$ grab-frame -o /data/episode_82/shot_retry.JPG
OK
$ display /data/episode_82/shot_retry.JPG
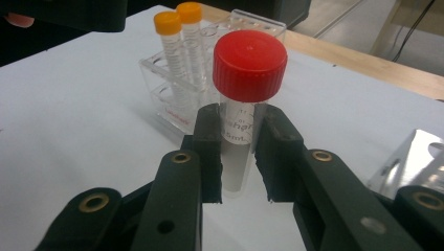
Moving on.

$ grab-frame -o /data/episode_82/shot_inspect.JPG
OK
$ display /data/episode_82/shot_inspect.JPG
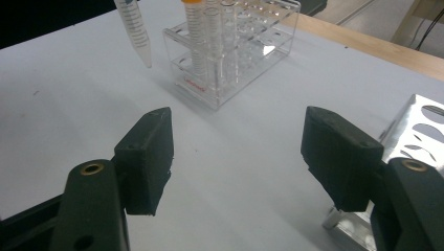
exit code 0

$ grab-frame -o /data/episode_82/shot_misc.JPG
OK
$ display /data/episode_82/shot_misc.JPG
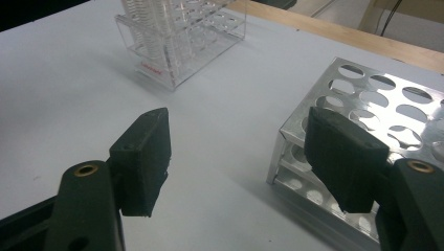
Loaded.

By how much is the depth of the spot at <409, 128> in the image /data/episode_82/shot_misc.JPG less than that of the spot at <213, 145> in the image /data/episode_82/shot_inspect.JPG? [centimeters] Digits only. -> 9
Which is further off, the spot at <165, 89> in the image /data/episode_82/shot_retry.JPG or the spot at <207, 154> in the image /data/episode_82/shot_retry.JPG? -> spot at <165, 89> in the image /data/episode_82/shot_retry.JPG
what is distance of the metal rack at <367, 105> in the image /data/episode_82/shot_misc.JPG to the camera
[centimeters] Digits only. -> 16
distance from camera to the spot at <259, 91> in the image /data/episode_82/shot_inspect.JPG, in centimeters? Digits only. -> 29
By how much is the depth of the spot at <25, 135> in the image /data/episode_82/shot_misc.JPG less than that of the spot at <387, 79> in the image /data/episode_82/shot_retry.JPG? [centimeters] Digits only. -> 11
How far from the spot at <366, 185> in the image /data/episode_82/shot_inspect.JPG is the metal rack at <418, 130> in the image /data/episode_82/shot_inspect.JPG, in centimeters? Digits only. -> 12
